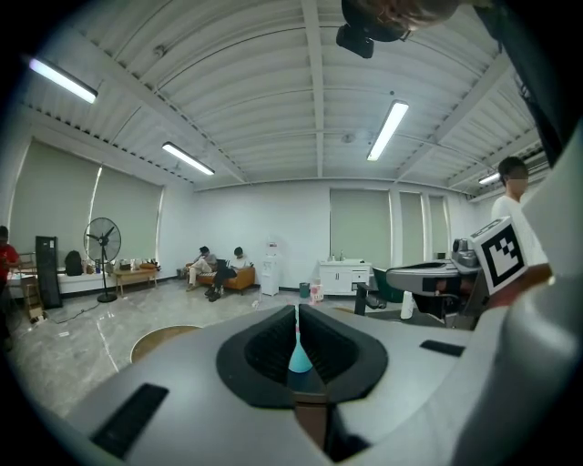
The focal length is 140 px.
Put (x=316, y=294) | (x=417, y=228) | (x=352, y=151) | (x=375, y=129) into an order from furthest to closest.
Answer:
(x=417, y=228), (x=352, y=151), (x=375, y=129), (x=316, y=294)

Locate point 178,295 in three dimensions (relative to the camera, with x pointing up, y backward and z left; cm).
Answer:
(-124.4, -216.8, 229.1)

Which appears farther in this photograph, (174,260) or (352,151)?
(174,260)

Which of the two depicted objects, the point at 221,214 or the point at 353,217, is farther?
the point at 221,214

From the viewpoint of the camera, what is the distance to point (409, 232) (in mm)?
2783

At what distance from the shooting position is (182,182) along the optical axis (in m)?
3.22

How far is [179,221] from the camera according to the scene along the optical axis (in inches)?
128.00

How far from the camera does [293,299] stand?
2631mm

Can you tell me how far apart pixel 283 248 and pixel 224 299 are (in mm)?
1668

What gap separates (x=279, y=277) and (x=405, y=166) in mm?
3752

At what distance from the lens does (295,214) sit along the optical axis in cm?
319.2

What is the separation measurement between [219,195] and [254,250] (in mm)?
1906

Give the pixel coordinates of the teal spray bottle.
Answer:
(299, 353)

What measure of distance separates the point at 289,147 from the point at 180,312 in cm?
332.1

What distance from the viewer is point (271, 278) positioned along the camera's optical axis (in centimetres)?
280.4

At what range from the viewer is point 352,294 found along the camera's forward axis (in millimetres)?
2446

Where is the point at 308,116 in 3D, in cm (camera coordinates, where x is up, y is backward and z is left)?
(160.6, -154.6, -21.2)

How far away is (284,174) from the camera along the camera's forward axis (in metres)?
3.09
